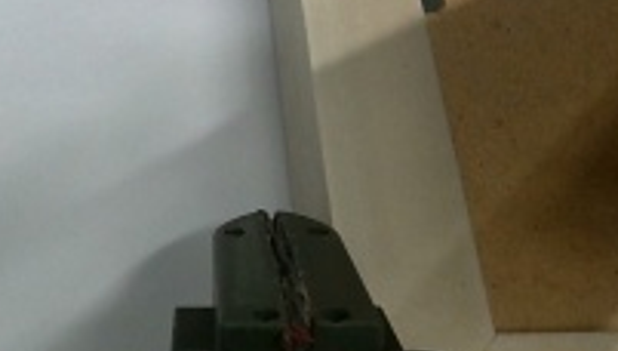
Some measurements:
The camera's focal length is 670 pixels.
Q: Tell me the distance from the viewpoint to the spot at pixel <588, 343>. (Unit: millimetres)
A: Maybe 115 millimetres.
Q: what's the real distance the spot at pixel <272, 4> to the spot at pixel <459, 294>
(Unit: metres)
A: Straight line: 0.075 metres.
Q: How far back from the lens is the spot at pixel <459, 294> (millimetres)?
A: Close to 112 millimetres.
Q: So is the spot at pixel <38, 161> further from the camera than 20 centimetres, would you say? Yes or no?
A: no
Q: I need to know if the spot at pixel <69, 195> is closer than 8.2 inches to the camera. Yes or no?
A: yes
